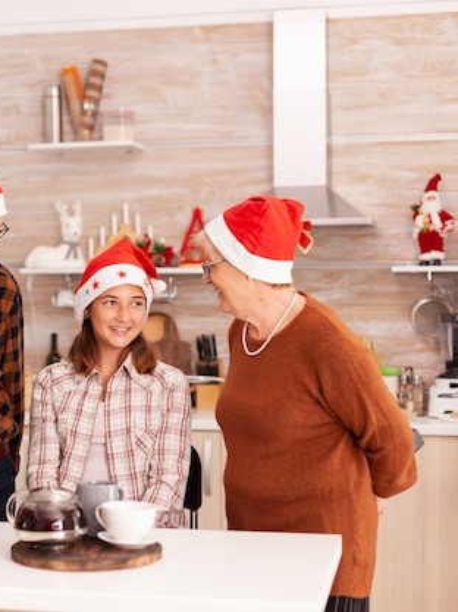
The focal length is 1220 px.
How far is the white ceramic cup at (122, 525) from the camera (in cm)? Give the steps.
Edges: (95, 517), (157, 517)
Physical span ≈ 11.4 cm
Span in the image = 157 - 95 = 62 px
Distance = focal length * physical span / span in the image = 1220 * 11.4 / 62 = 224.3 cm
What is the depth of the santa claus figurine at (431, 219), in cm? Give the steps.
Edges: (434, 173), (438, 264)
Physical span ≈ 36.4 cm
Span in the image = sqrt((438 - 434)^2 + (264 - 173)^2) = 91 px
Distance = focal length * physical span / span in the image = 1220 * 36.4 / 91 = 488.0 cm
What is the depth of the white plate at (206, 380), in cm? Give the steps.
Edges: (187, 380), (223, 380)
Physical span ≈ 14.7 cm
Span in the image = 223 - 187 = 36 px
Distance = focal length * physical span / span in the image = 1220 * 14.7 / 36 = 498.2 cm
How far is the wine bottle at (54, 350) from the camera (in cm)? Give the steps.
Edges: (55, 332), (50, 365)
Physical span ≈ 14.3 cm
Span in the image = sqrt((55 - 50)^2 + (365 - 332)^2) = 33 px
Distance = focal length * physical span / span in the image = 1220 * 14.3 / 33 = 528.7 cm
